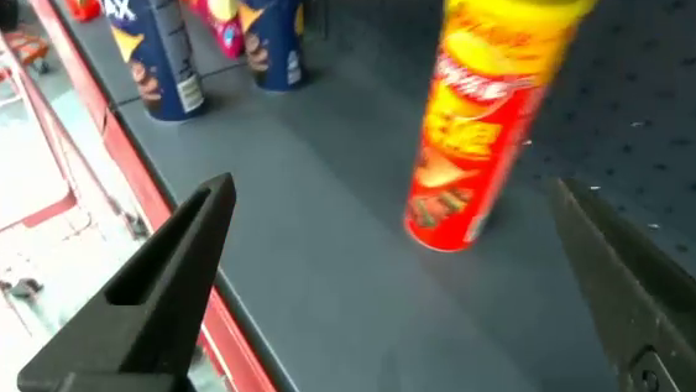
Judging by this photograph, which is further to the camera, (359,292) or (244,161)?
(244,161)

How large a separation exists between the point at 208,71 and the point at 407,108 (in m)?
0.254

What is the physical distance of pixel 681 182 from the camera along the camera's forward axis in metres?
0.294

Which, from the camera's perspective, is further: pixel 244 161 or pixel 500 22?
pixel 244 161

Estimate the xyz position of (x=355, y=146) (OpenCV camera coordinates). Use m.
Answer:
(0.009, -0.052, 0.431)

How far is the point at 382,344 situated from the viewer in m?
0.287

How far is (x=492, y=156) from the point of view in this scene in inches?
9.96

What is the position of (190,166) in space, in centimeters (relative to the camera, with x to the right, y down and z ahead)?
(-15.2, -2.9, 40.1)

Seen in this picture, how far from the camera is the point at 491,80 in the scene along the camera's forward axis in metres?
0.214

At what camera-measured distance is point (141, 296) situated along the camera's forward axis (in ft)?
0.278

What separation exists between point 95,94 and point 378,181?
351 mm

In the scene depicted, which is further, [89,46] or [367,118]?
[89,46]

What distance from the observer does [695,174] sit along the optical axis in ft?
0.935

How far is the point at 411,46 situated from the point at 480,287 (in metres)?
0.289

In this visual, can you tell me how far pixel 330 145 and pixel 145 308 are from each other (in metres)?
0.362

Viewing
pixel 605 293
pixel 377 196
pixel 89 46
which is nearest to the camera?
pixel 605 293

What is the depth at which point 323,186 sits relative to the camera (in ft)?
1.280

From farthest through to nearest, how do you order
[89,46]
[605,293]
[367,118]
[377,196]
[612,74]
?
[89,46], [367,118], [377,196], [612,74], [605,293]

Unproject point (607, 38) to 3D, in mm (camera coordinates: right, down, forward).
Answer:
(194, -117, 298)

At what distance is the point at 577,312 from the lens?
31.0 centimetres

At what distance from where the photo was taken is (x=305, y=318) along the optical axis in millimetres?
298

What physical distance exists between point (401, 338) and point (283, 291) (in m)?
0.095

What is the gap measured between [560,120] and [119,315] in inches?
14.59
